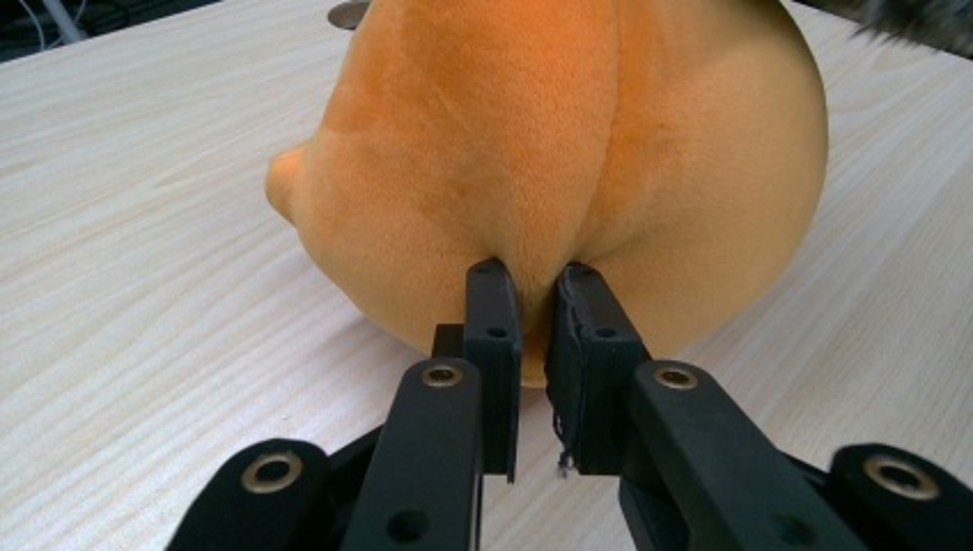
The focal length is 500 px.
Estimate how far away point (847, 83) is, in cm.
29.2
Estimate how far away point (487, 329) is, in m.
0.081
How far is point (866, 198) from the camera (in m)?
0.227
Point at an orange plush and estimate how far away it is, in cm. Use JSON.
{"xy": [551, 132], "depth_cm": 11.0}
